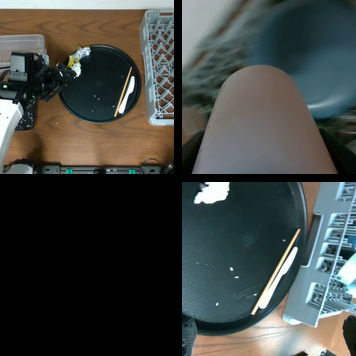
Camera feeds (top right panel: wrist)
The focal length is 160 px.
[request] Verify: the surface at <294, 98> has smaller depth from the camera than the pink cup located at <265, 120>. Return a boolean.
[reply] false
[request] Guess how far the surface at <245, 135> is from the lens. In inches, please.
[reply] ~2.8 inches
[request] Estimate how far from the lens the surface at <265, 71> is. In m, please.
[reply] ~0.111 meters
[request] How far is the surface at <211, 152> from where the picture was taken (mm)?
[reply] ~69 millimeters
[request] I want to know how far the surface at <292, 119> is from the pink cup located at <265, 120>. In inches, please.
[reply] ~0.6 inches
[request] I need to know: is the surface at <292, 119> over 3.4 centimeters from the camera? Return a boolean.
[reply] true
